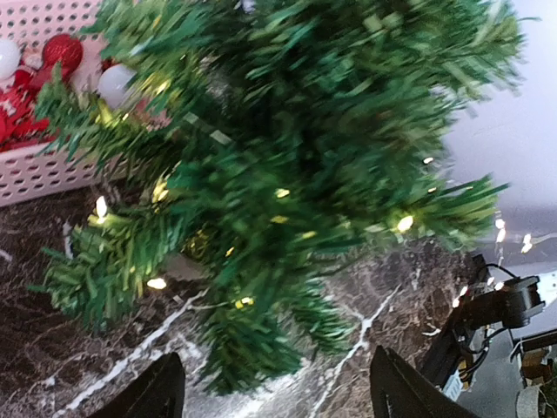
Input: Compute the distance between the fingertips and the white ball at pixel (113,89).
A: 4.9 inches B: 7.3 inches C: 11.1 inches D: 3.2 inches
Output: C
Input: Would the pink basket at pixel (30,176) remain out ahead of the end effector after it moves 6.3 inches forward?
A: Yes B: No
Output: B
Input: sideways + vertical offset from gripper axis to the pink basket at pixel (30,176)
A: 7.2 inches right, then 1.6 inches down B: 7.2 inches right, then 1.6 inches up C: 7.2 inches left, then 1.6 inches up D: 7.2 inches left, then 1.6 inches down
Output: C
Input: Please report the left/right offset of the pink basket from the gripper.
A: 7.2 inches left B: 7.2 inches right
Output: A
